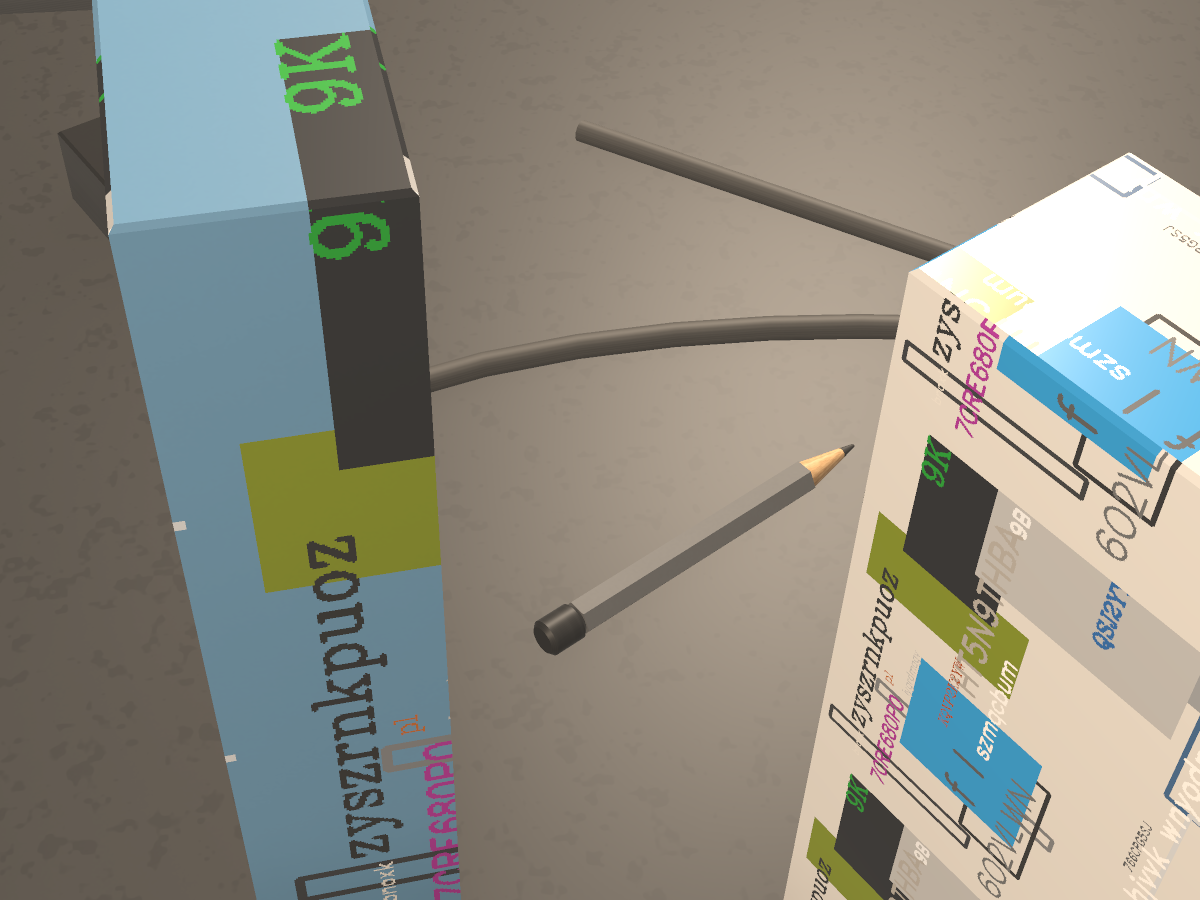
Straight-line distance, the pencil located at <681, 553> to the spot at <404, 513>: 145 mm.
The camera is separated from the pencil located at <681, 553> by 393 mm.
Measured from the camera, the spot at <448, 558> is 401 mm away.
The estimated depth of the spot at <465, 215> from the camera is 485 mm.
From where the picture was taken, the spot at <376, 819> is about 311 mm away.
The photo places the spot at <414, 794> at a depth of 308 mm.
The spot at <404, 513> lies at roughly 256 mm from the camera.
